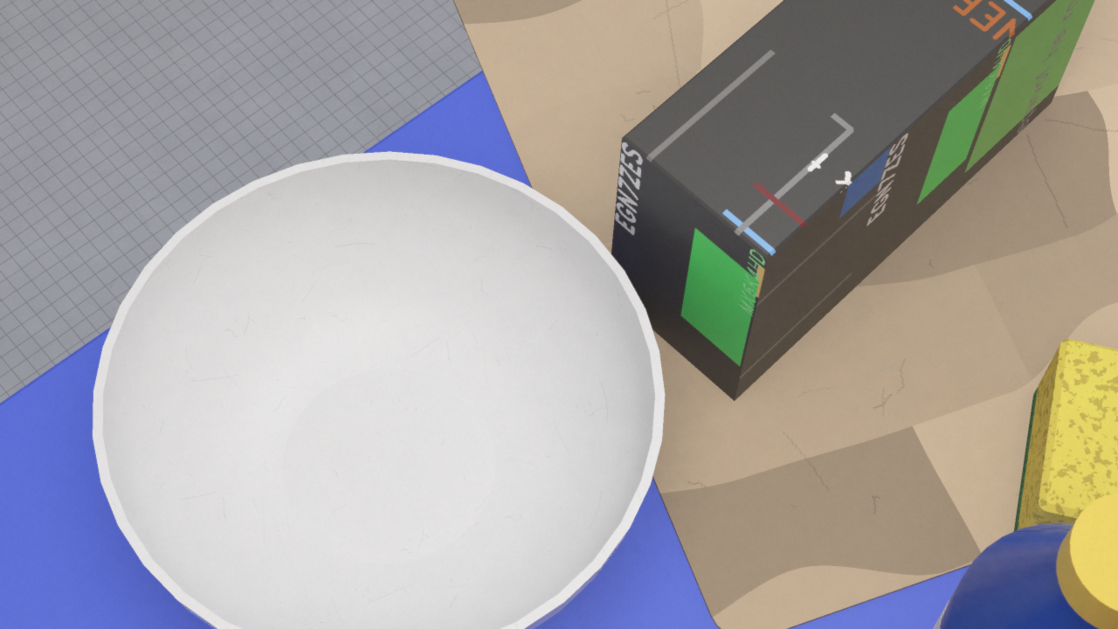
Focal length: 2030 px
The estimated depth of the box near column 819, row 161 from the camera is 613 mm.
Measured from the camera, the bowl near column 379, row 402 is 679 mm away.
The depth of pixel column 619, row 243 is 669 mm.
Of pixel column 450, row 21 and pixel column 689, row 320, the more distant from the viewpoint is pixel column 450, row 21.
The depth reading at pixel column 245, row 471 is 664 mm.
